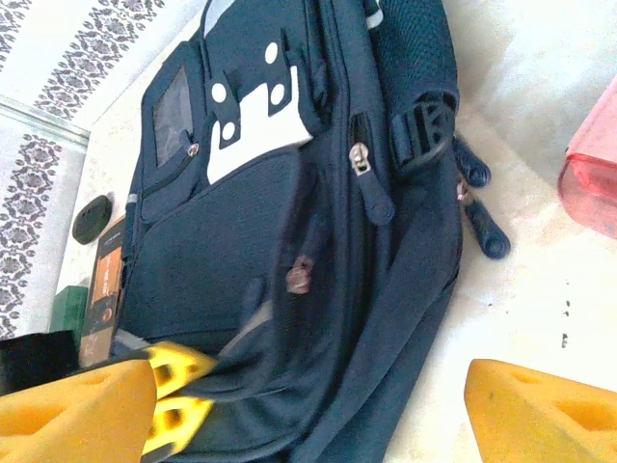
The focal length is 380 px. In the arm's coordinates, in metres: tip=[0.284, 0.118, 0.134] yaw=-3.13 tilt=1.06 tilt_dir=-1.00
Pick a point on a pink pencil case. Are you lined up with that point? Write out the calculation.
Pink pencil case: at (595, 181)
Spot straight below the gripper: (488, 380)
Gap right in the image ≈ 0.063 m
Gap up in the image ≈ 0.063 m
Image right, in the arm's axes = (cos(yaw), sin(yaw)) = (cos(-3.13), sin(-3.13)) = (-1.000, -0.012)
Image up, in the arm's axes = (-sin(yaw), cos(yaw)) = (0.012, -1.000)
Move = gap right · image right + gap up · image up = 0.063 · (-1.000, -0.012) + 0.063 · (0.012, -1.000) = (-0.062, -0.064) m
Goal = tip + move = (0.284, 0.118) + (-0.062, -0.064) = (0.222, 0.054) m
Length of the move = √((-0.062)² + (-0.064)²) = 0.089 m
Lined up (within 0.02 m)? 0.089 ≥ 0.02, so no
